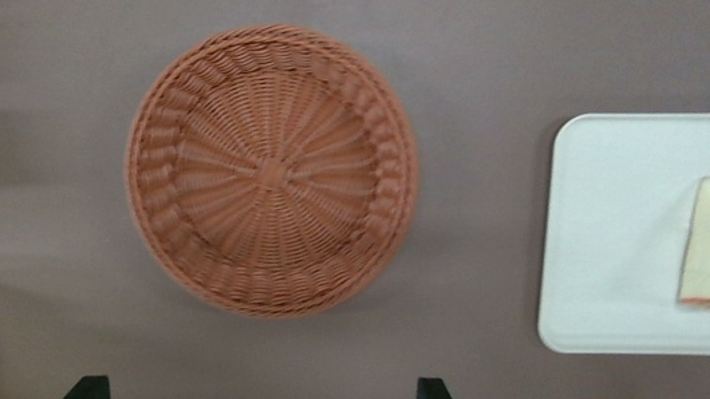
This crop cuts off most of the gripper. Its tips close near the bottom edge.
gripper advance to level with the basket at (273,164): 16 inches
